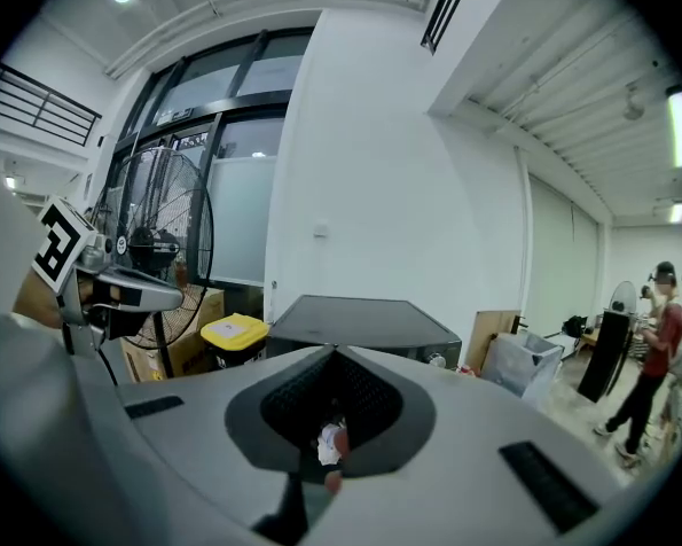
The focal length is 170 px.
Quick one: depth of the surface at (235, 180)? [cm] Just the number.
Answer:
144.7
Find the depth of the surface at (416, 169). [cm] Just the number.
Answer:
116.5
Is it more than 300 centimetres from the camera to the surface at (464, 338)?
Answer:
No.
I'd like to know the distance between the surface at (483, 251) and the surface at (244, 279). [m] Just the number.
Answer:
2.191
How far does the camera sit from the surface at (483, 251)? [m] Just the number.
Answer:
1.261
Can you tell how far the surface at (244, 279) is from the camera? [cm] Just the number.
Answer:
155.4
